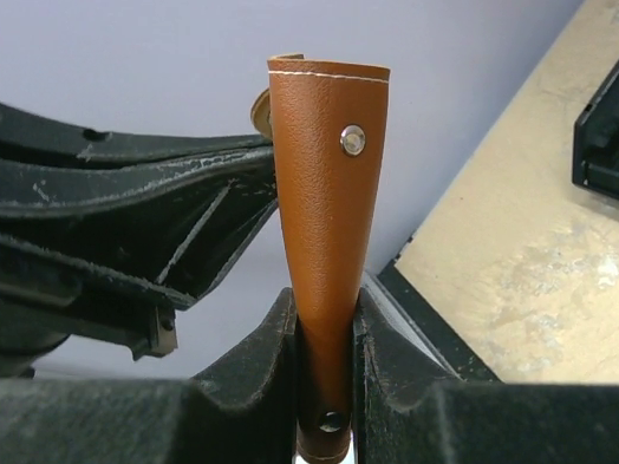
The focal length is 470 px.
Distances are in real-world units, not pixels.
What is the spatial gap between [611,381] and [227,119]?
0.448m

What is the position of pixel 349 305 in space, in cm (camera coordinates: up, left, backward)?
(-1.8, -1.0, -11.3)

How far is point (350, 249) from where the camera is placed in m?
0.109

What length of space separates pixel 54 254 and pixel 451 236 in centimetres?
49.7

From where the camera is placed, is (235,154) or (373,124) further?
(235,154)

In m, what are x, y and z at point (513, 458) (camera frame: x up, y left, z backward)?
(-0.015, -0.014, -0.030)

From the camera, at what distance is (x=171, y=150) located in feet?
0.562

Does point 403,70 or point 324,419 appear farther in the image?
point 403,70

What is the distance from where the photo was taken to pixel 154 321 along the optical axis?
7.35 inches

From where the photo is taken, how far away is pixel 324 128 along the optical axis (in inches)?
3.97

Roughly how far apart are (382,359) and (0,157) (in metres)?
0.140

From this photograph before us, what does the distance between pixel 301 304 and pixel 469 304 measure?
453 mm

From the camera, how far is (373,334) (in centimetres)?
10.2

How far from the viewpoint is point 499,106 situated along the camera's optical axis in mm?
610

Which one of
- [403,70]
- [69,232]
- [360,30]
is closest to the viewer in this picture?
[69,232]

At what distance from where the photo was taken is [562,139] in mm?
500

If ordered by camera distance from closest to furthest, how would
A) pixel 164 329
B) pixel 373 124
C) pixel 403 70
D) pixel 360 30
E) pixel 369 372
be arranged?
pixel 369 372, pixel 373 124, pixel 164 329, pixel 360 30, pixel 403 70

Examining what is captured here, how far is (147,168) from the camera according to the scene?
16.3 cm

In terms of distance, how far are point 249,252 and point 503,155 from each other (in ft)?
1.112

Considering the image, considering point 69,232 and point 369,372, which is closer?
point 369,372

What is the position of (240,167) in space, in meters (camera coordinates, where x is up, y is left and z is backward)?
(0.023, 0.025, -0.169)

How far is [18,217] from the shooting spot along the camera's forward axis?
0.473 ft

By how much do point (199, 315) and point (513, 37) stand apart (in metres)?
0.540
